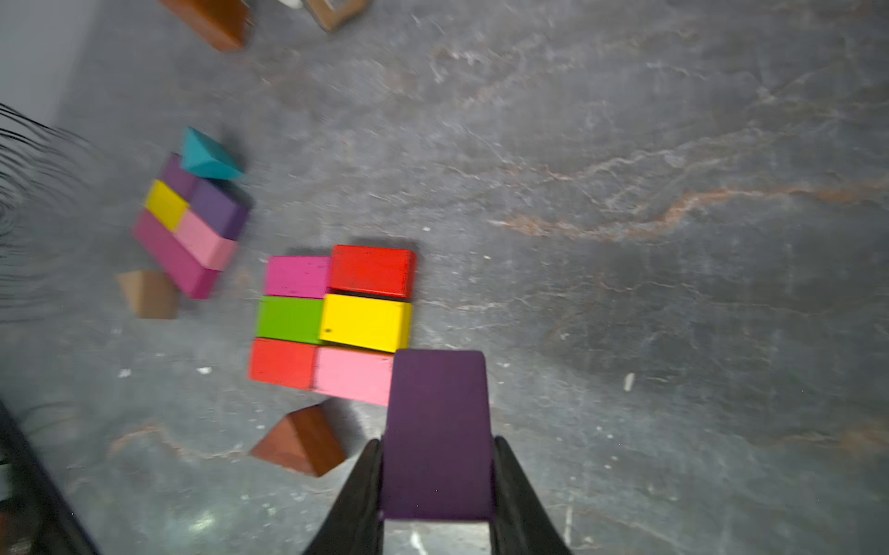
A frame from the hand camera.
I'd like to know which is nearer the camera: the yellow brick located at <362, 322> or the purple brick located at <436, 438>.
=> purple brick
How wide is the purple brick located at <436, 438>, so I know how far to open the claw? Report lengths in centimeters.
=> 2.9
